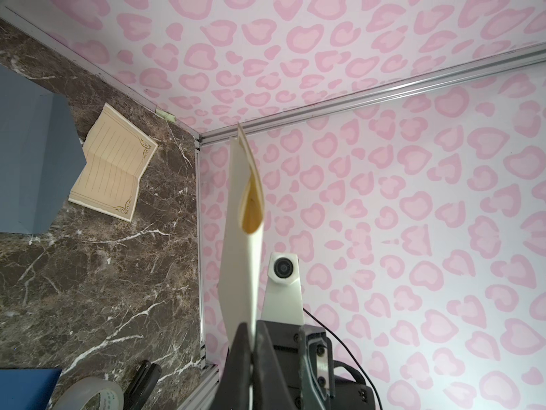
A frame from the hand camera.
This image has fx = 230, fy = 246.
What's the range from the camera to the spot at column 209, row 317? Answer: From the lens, the spot at column 209, row 317 is about 761 mm away.
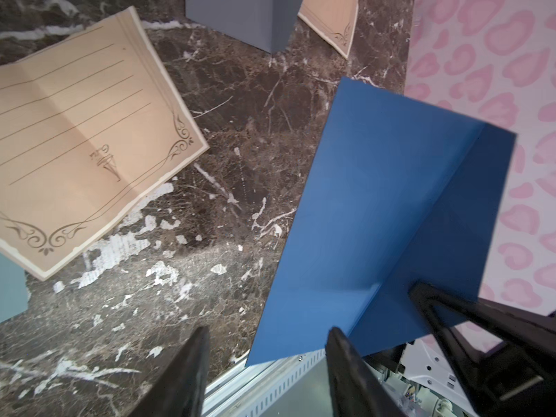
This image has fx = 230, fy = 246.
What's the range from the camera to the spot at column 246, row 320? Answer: From the lens, the spot at column 246, row 320 is about 354 mm away.
